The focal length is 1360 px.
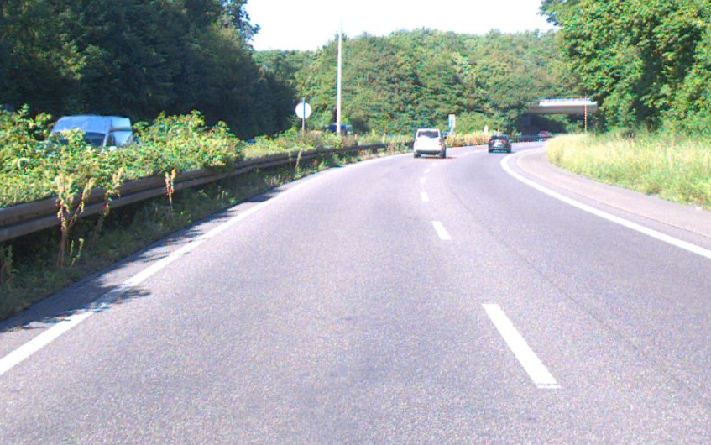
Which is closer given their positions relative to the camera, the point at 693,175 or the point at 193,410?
the point at 193,410

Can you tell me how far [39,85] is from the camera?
7456 cm

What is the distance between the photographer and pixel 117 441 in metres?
6.93

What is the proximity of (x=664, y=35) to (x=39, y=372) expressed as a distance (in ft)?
153

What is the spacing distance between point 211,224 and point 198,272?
7658mm

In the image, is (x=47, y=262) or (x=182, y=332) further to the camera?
(x=47, y=262)

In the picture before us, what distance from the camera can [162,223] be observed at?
69.9 ft

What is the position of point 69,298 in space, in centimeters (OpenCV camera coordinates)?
(-261, 66, 1260)

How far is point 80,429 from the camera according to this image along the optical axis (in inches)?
283

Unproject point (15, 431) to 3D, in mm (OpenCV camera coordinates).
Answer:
(-1731, 1008, 7072)

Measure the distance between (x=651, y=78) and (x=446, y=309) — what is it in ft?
178

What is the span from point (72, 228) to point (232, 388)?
669 centimetres

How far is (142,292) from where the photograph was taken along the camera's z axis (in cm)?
1316

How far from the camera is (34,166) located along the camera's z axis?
638 inches

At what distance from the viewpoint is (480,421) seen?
741 cm

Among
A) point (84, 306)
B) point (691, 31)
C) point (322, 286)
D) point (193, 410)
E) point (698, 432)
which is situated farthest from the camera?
point (691, 31)

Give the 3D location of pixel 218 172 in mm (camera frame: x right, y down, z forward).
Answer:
(-2857, -997, 28515)

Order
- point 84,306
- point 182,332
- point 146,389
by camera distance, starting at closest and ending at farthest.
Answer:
point 146,389 → point 182,332 → point 84,306

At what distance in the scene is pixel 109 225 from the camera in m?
19.6

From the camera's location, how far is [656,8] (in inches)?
2145

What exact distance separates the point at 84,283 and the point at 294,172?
31.5m

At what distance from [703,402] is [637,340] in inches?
98.7

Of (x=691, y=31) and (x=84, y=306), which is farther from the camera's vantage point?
(x=691, y=31)
